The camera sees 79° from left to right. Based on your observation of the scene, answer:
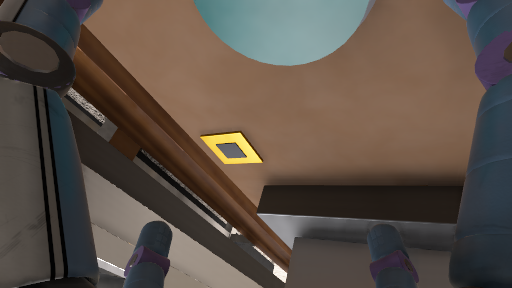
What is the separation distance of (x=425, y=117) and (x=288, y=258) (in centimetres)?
102.3

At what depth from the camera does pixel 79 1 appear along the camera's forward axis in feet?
0.344

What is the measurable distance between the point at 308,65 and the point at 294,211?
0.681 feet

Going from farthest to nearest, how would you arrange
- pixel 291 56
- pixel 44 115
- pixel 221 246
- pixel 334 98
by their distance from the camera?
pixel 221 246 > pixel 334 98 > pixel 291 56 > pixel 44 115

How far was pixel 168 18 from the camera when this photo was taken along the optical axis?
252mm

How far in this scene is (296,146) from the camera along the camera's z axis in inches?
13.72

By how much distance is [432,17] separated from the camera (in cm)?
19.6

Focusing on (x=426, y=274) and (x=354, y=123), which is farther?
(x=426, y=274)

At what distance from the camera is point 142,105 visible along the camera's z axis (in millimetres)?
617

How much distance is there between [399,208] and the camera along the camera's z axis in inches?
13.35

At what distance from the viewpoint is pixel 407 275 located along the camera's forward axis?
0.171m

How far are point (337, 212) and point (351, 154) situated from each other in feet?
0.258

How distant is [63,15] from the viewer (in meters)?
0.094

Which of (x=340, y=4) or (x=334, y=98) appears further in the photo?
(x=334, y=98)

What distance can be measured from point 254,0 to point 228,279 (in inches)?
36.88

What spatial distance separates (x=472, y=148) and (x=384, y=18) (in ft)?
0.537

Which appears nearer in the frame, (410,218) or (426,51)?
(426,51)

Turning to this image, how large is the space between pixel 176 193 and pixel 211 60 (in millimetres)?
2157

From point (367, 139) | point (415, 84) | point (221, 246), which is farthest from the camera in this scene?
point (221, 246)

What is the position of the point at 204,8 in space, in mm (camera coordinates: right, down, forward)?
(-31, -82, 188)

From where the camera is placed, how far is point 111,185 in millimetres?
646

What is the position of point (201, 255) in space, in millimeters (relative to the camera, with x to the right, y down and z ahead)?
(-151, 310, 866)

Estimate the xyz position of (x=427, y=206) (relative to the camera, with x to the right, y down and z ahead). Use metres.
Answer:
(0.180, 0.066, 0.327)
